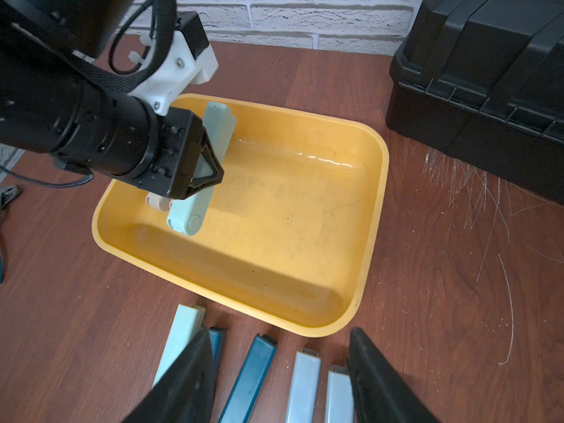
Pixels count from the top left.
- gripper has to go right for the shallow yellow plastic tub at 277,254?
- no
- If the hand keeps moving straight where it points, how far until the fingertips are level with the shallow yellow plastic tub at 277,254? Round it.
- About 21 centimetres.
